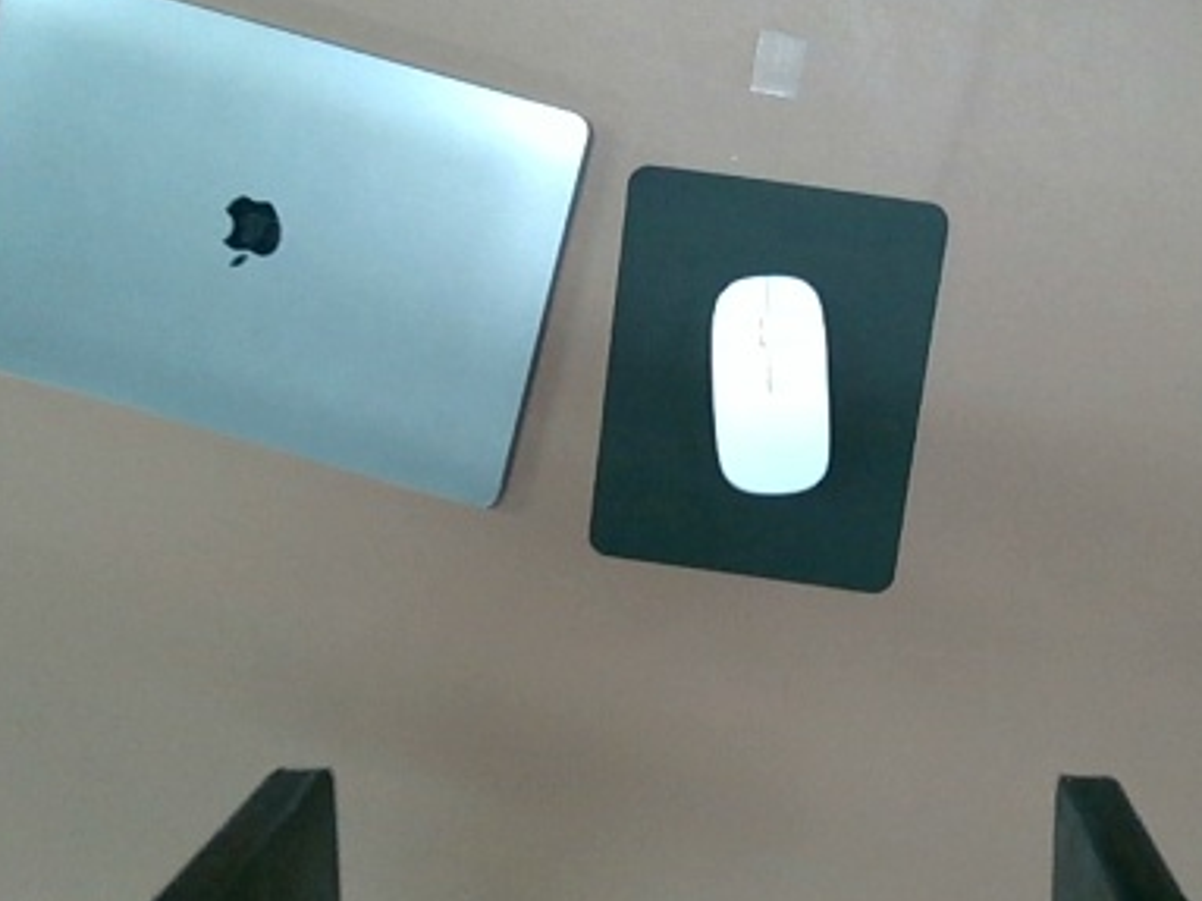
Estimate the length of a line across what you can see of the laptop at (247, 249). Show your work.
Actual size ~ 20.9 cm
Edge pixels: (198, 425), (306, 38)
Size in the image = sqrt((306 - 198)**2 + (425 - 38)**2) = 402 px
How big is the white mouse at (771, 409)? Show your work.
Actual size ~ 11.1 cm
Edge pixels: (765, 277), (775, 493)
Size in the image = sqrt((775 - 765)**2 + (493 - 277)**2) = 216 px
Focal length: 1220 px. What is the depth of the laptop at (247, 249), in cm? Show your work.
Depth = focal length * actual size / size in the image = 1220 * 20.9 / 402 = 63.4 cm
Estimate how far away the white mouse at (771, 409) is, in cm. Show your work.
Depth = focal length * actual size / size in the image = 1220 * 11.1 / 216 = 62.7 cm
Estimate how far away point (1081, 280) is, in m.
0.618
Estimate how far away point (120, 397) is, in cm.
63.5
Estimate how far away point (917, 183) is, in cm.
61.3
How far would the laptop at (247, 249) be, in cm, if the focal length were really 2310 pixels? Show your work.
Depth = focal length * actual size / size in the image = 2310 * 20.9 / 402 = 120.1 cm
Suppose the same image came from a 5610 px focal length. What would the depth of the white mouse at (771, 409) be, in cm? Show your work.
Depth = focal length * actual size / size in the image = 5610 * 11.1 / 216 = 288.3 cm
